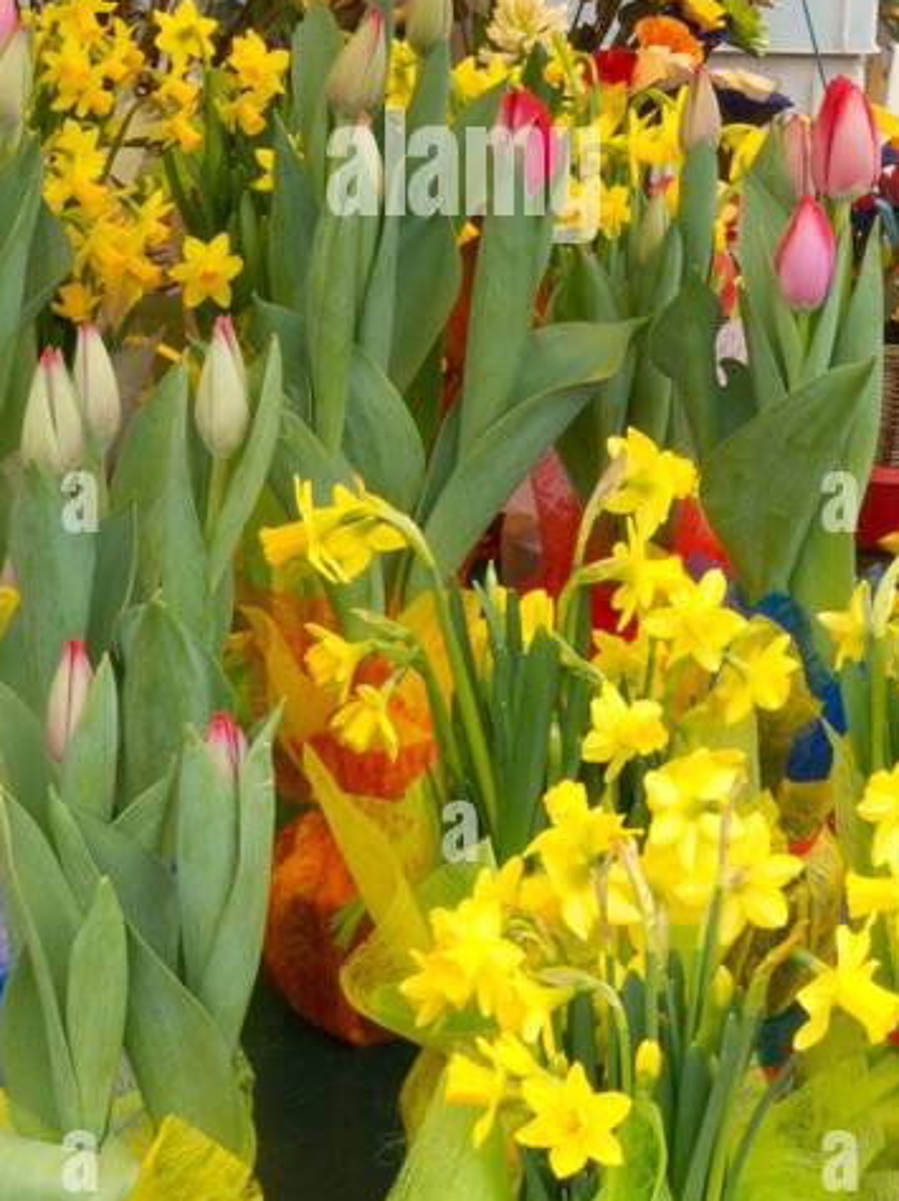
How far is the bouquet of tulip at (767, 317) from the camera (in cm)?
210.7
